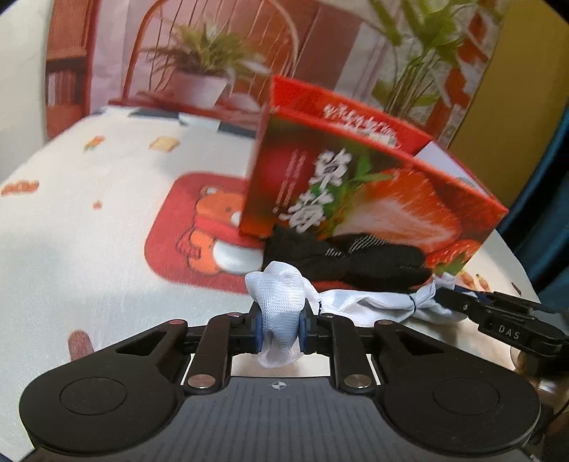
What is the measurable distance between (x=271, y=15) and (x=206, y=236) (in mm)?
575

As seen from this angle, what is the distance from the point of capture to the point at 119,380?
0.173 feet

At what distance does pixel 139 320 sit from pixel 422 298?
0.246 meters

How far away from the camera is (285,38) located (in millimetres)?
510

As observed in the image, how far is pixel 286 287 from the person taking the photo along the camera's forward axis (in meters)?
0.127

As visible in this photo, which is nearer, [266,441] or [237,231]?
[266,441]

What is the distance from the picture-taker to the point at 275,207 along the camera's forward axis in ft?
0.777

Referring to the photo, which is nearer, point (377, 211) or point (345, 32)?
point (377, 211)

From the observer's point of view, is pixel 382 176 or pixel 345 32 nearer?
pixel 382 176

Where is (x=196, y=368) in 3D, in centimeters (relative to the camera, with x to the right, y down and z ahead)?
(-2.2, 3.5, 6.5)

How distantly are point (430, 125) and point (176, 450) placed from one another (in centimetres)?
85.1

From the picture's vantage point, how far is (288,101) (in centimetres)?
38.0

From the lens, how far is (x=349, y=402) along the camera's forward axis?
0.052 meters

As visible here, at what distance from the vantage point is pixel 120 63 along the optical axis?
0.502m

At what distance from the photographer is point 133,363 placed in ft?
0.200

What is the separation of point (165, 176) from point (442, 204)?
1.032ft

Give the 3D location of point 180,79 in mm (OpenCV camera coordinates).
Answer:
(-245, -406, 558)

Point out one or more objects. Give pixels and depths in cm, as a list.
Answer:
- cream tablecloth [89, 220]: 21.5 cm
- red strawberry box [373, 199]: 22.9 cm
